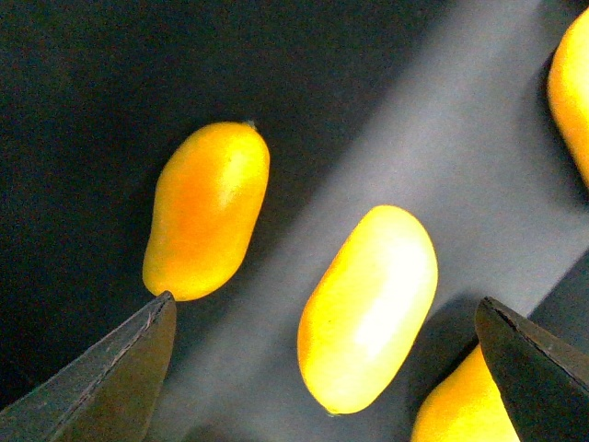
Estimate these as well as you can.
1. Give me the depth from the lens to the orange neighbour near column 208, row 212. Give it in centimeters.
20.5
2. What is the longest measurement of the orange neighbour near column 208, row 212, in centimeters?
11.0
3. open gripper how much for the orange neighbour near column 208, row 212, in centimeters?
6.2
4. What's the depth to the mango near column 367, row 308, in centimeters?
18.6
